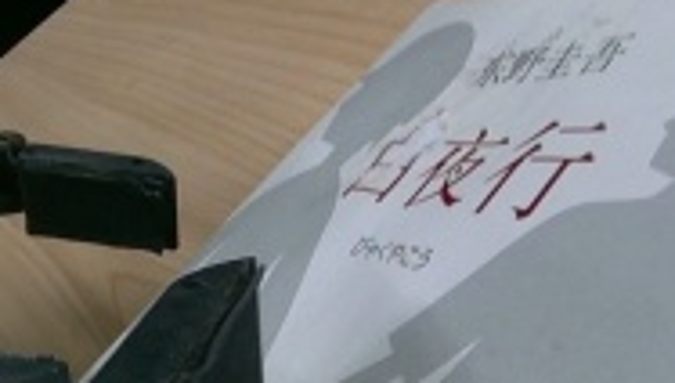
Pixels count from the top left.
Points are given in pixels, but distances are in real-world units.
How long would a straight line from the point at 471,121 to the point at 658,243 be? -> 6.8 centimetres
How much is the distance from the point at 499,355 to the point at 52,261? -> 24.4 centimetres
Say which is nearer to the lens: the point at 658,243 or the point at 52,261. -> the point at 658,243
